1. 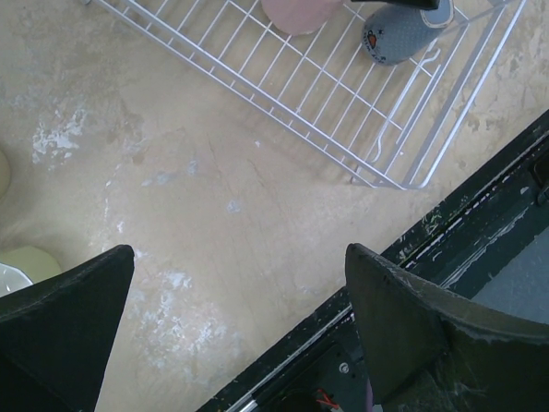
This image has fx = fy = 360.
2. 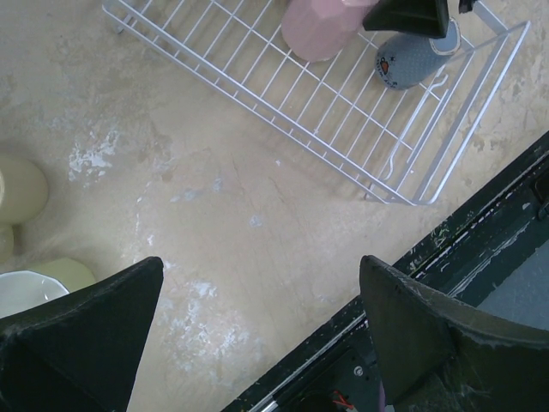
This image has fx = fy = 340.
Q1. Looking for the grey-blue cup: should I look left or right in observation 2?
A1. Right.

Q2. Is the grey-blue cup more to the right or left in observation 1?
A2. Right.

